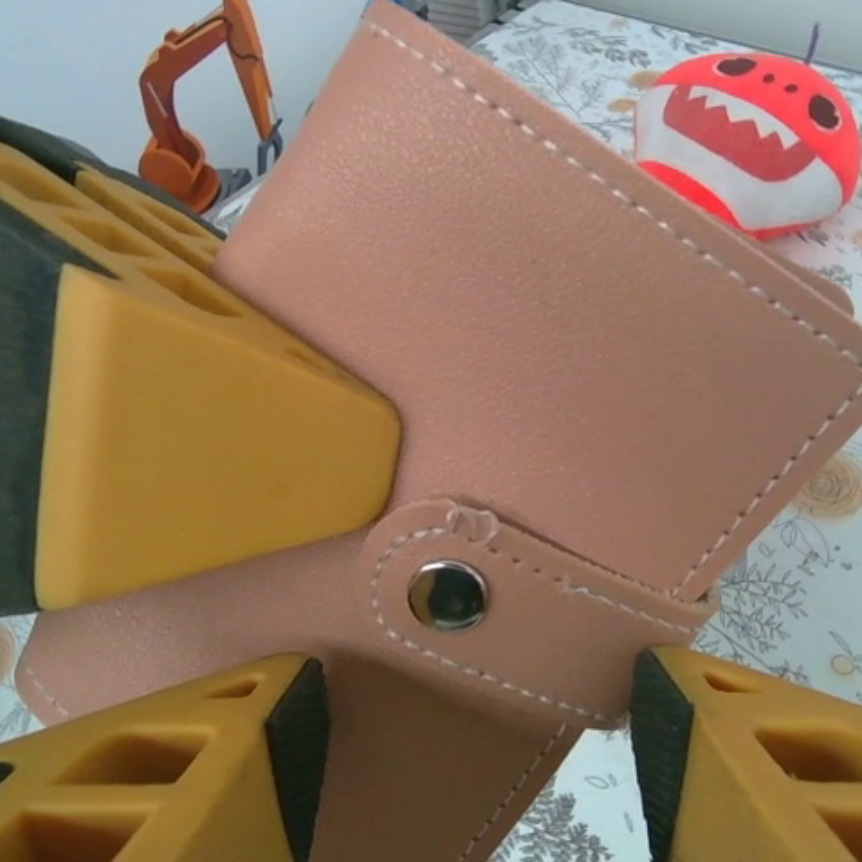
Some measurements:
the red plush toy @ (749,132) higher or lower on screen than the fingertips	Higher
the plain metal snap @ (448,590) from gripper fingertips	1.8 cm
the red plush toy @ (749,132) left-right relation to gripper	Right
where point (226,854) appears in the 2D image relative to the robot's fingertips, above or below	Below
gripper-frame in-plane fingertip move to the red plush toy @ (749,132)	Right: 14.5 cm, then up: 4.7 cm
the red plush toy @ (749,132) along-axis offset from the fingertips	33.8 cm
